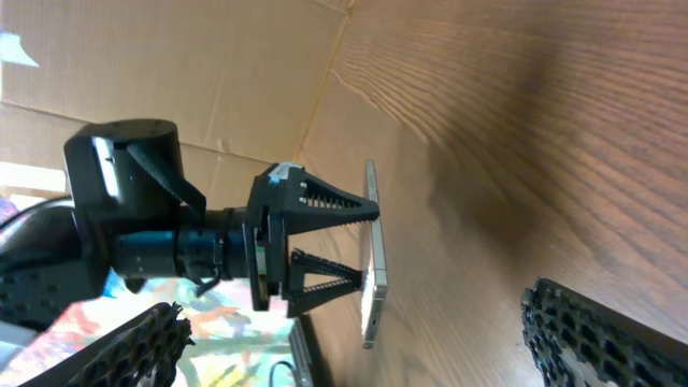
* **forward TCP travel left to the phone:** 12.9 cm
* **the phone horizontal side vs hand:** Right
